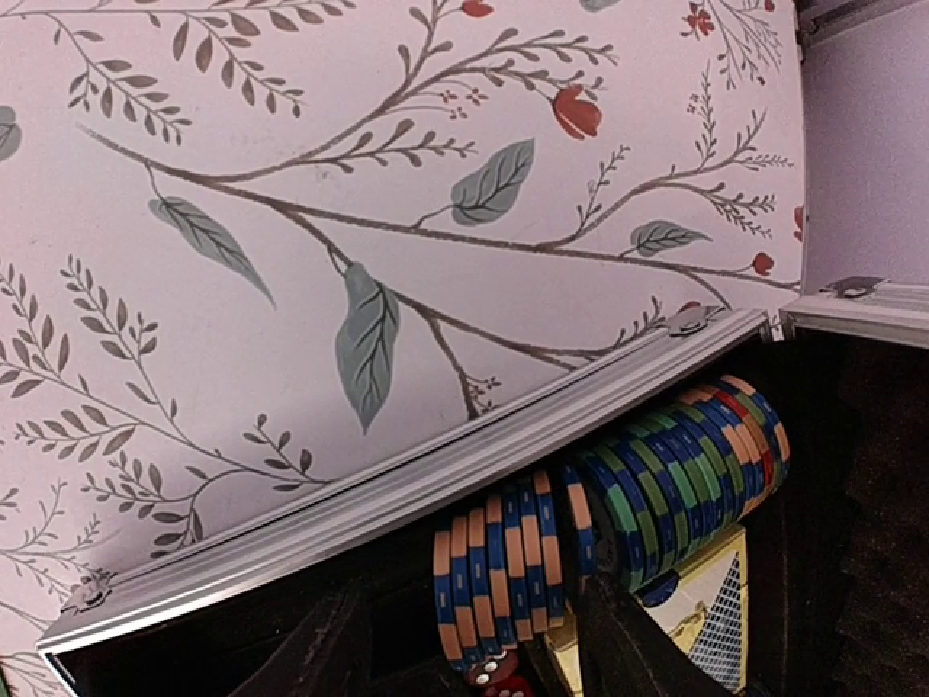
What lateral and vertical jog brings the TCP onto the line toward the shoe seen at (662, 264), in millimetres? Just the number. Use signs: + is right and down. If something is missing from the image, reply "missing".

missing

Move the jaws to point at the racked chips seen at (508, 561): how far each way, in millimetres? Just the number. Positive means right and down. If something is missing from the image, reply "missing".

+7, -11

